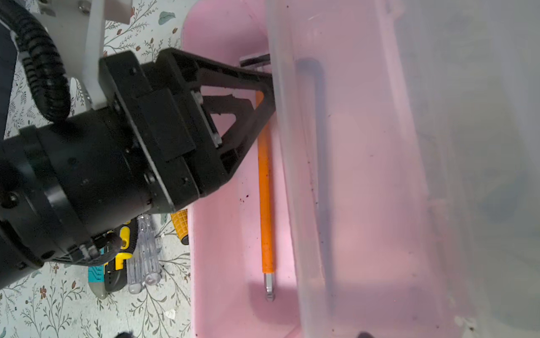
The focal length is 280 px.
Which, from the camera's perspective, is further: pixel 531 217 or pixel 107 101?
pixel 531 217

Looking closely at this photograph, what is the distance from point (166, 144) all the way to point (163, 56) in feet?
0.138

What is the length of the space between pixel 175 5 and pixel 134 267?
310 millimetres

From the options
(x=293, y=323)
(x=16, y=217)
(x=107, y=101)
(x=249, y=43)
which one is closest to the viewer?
(x=16, y=217)

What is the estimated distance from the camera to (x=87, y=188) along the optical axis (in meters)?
0.119

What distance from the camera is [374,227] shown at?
215 mm

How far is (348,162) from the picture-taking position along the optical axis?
232mm

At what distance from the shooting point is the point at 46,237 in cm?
11.2

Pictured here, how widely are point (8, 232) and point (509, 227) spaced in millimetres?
265

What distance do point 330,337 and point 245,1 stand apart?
0.240 meters

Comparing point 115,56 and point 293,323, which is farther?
point 293,323

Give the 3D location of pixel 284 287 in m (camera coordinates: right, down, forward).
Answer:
(0.011, 0.093, 0.234)

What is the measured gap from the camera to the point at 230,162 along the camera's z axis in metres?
0.149

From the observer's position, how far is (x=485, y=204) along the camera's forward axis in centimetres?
19.3

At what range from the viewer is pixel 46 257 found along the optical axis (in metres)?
0.117

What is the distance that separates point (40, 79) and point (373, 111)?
213mm

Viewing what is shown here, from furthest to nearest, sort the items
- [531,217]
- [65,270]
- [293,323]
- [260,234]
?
[65,270] → [260,234] → [293,323] → [531,217]

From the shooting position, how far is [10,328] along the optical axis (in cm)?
41.5

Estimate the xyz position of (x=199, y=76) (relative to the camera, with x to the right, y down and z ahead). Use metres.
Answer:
(-0.037, -0.044, 0.146)

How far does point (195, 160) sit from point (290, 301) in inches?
6.02

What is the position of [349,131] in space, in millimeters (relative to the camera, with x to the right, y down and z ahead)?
(62, -27, 236)

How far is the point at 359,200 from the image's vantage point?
0.224 m

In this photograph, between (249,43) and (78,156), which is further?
(249,43)
